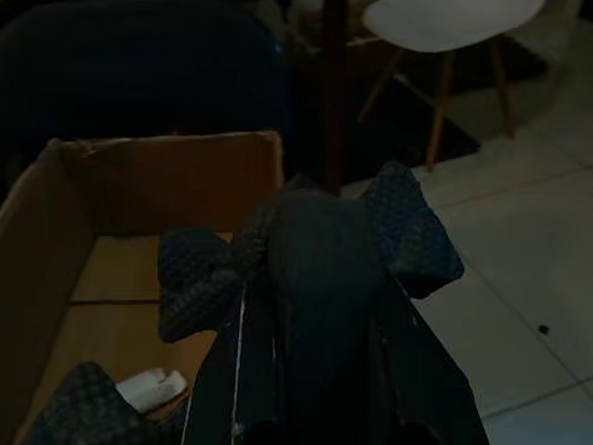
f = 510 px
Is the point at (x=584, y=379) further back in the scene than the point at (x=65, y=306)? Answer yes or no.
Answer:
Yes
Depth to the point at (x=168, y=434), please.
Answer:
I'd say 9.1 centimeters.
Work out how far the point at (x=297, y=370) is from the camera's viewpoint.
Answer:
Roughly 7.8 centimeters.
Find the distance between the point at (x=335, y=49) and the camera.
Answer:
Approximately 102.7 centimeters.
